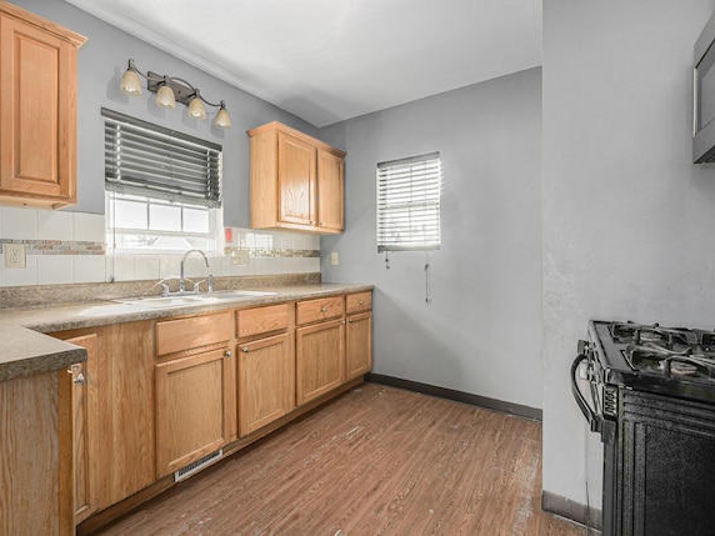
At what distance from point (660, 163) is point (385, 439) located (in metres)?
2.07

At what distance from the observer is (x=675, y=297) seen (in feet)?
4.71

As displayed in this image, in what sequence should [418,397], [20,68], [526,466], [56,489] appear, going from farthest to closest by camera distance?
[418,397], [526,466], [20,68], [56,489]

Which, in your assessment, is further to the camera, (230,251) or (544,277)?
(230,251)

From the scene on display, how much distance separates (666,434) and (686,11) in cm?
157

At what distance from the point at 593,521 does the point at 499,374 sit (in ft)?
4.36

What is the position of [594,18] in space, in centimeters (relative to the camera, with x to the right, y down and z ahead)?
(102, -108, 156)

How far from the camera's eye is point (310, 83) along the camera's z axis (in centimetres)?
286

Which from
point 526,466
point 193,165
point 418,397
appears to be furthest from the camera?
point 418,397

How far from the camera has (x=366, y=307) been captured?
10.9 ft

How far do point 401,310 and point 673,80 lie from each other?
7.60 feet

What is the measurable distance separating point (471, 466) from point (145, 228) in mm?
2548

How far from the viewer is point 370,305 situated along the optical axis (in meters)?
3.40

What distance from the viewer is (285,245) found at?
10.9 feet

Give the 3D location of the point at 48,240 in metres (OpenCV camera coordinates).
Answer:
(-1.65, -0.15, 1.80)

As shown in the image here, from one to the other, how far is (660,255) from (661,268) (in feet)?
0.17

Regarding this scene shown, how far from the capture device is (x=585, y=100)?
159cm

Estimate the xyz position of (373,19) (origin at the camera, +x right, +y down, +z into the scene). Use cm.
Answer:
(9, -151, 214)

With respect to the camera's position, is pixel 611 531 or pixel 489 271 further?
pixel 489 271

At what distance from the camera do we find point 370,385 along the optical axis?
3.37 meters

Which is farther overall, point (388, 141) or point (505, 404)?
point (388, 141)

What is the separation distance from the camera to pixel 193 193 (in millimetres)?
2580

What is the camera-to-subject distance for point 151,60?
7.50 feet
